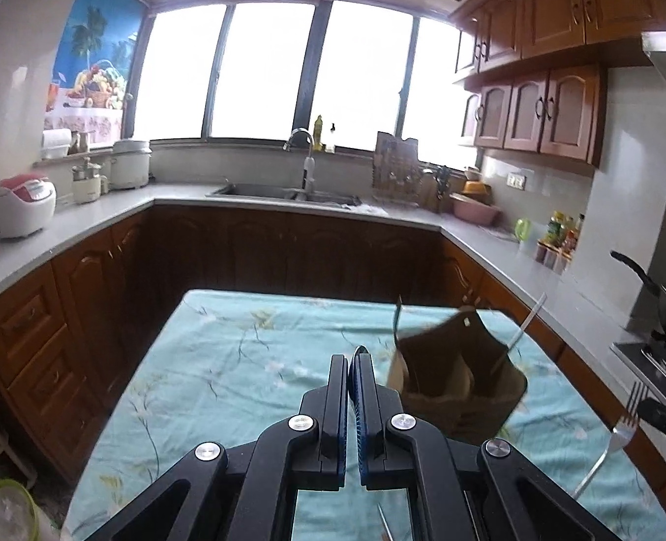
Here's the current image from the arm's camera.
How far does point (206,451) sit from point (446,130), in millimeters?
approx. 2123mm

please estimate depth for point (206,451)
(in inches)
approx. 2.4in

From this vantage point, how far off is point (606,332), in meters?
approx. 0.596m

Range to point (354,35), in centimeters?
approx. 148.6cm

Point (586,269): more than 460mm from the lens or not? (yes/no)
yes

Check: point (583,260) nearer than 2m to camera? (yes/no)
yes

